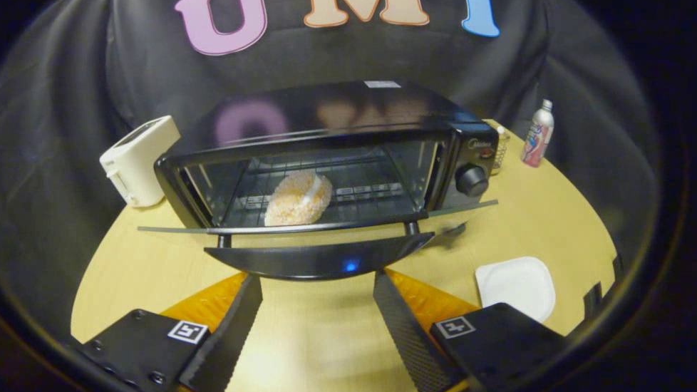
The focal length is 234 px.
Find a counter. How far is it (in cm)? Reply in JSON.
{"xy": [315, 344], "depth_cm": 19.3}
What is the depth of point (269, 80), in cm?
58.3
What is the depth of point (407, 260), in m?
0.274
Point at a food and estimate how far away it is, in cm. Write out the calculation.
Position in the image: (298, 198)
Endpoints: (269, 197), (331, 197)
Span in the image = 331 - 269 = 62 px
True span ≈ 6.0 cm
Distance = focal length * true span / span in the image = 234 * 6.0 / 62 = 22.6 cm
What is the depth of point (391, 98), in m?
0.245
